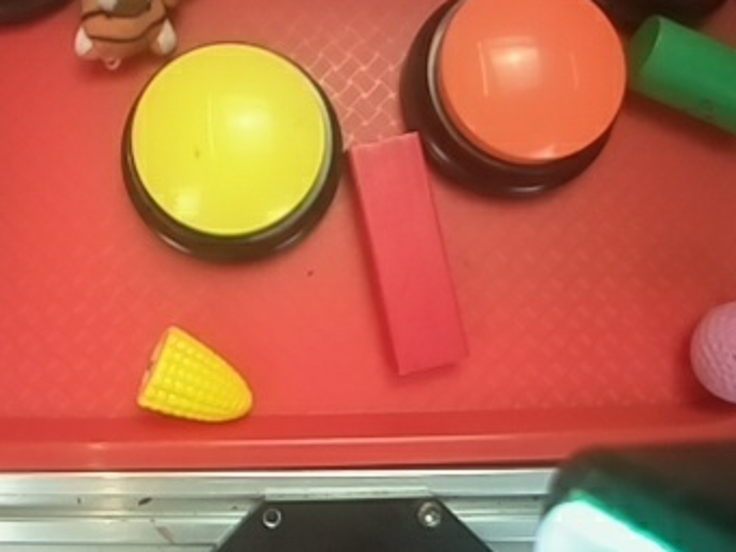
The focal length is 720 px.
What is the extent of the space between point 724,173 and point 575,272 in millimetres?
81

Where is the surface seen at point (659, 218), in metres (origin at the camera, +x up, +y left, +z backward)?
(0.024, -0.123, -0.312)

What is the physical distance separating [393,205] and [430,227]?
17mm

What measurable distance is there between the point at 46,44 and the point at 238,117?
0.099m

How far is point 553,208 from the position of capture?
30.6 cm

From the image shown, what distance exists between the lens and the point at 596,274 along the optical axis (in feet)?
1.004

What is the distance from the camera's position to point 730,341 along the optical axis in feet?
0.943

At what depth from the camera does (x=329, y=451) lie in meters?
0.275

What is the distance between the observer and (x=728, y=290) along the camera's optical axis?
1.029 ft

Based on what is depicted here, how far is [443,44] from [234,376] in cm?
15.0

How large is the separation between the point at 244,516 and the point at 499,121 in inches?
7.14

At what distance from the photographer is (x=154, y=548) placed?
0.271 m

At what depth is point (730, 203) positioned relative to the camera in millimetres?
317

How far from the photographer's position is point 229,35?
295 mm

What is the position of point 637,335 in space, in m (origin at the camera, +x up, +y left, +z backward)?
(-0.025, -0.112, -0.306)

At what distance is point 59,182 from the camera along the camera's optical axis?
0.919ft

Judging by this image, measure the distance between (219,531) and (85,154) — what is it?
16.3 centimetres

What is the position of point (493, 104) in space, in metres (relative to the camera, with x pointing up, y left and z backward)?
(0.064, -0.047, -0.273)
